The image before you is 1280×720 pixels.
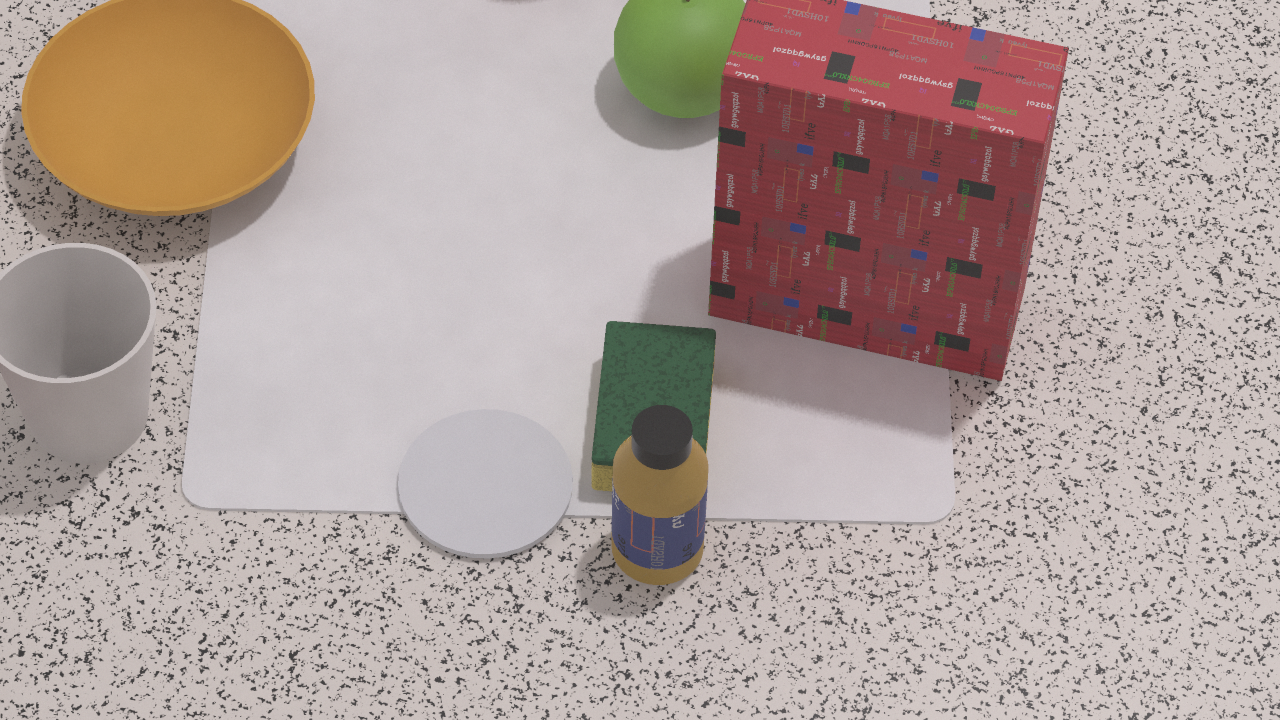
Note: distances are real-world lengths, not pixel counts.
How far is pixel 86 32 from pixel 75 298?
0.679 feet

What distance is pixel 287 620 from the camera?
1.688 metres

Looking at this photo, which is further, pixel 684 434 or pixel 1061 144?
pixel 1061 144

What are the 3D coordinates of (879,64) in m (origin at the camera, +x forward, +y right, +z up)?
(1.646, 0.119, 0.146)

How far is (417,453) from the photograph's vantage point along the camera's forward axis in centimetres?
174.2

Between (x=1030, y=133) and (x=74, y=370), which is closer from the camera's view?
(x=1030, y=133)

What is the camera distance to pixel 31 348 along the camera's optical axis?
174.2 centimetres

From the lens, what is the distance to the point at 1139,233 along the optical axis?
1.845 meters

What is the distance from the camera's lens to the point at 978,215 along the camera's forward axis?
1675 millimetres

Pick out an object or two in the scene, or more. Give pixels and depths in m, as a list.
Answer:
- bowl (168, 103): 1.879 m
- cup (78, 335): 1.756 m

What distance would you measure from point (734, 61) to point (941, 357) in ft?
0.747

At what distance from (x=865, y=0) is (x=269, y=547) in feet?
1.637

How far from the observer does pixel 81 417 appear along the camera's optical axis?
66.75 inches

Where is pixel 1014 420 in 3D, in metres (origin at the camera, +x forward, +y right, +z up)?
(1.769, 0.199, -0.032)

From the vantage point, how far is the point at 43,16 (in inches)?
75.76

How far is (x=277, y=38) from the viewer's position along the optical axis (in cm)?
187.3

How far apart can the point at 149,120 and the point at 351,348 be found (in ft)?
0.644

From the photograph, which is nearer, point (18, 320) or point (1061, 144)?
point (18, 320)
